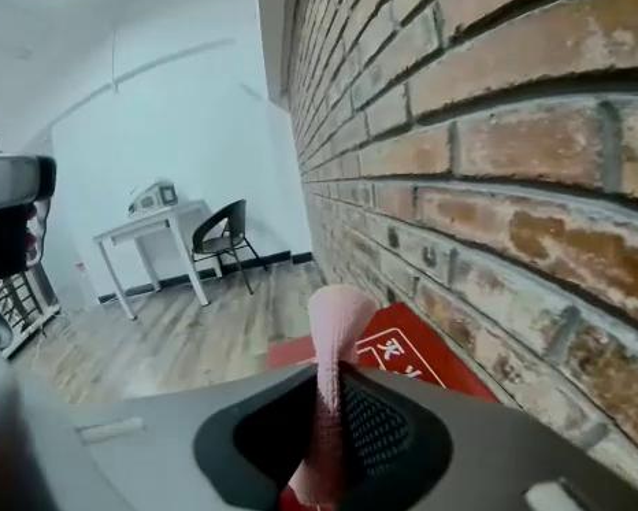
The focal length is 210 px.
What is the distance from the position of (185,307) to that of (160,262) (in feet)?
2.355

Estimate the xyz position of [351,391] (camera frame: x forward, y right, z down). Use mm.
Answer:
(82, 14, 61)

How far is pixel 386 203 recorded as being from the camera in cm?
30.6

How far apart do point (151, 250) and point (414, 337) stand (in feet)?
7.836

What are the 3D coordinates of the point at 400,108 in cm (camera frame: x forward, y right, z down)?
(20.9, 9.5, -17.7)

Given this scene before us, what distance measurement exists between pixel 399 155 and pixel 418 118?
59 millimetres

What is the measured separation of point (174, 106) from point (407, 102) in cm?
212.5

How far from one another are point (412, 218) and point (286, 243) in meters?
1.775

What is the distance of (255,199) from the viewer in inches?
70.11

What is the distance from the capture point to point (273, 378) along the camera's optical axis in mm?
84

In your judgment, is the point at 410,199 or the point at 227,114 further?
the point at 227,114

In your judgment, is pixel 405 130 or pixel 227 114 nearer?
pixel 405 130

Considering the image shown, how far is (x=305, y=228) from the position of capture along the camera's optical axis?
1.835 metres

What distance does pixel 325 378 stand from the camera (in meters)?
0.092

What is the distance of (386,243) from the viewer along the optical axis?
33.5 cm

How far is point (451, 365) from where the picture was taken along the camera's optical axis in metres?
0.157

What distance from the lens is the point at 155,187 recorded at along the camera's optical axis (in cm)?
131.7

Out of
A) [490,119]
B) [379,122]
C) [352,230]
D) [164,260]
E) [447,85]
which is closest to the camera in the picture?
[490,119]

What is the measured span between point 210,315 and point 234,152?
1.320 m

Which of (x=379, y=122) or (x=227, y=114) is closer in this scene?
(x=379, y=122)

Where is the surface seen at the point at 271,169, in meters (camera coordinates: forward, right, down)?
(1.706, -0.410, -0.742)

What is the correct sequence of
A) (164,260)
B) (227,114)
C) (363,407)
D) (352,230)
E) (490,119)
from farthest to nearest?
(164,260) > (227,114) > (352,230) > (490,119) > (363,407)

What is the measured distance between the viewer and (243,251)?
76.25 inches
